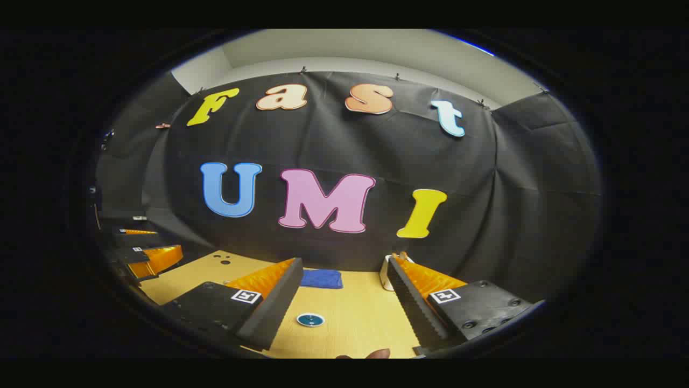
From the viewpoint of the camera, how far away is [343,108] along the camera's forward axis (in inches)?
21.67

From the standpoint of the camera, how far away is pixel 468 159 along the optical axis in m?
0.583

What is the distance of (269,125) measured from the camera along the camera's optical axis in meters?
0.546

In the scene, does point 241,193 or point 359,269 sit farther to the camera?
point 359,269

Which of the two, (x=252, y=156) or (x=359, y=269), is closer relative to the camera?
(x=252, y=156)

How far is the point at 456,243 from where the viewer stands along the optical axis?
0.681 meters

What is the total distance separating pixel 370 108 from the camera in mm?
545

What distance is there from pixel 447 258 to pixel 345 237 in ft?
1.888

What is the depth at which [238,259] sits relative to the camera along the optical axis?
72.8 cm

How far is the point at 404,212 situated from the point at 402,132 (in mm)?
377

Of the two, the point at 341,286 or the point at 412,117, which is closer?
the point at 412,117

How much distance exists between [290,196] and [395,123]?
54.3 centimetres

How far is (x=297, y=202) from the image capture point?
622 millimetres

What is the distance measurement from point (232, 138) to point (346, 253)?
0.812 meters

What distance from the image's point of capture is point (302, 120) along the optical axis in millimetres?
549

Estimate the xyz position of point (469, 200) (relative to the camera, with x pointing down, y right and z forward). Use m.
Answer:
(-0.035, 0.627, 0.628)

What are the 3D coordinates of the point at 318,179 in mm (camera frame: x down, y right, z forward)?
(-119, -101, 609)

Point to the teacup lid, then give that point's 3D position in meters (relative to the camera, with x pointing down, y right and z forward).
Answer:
(310, 320), at (0.423, -0.112, 0.392)
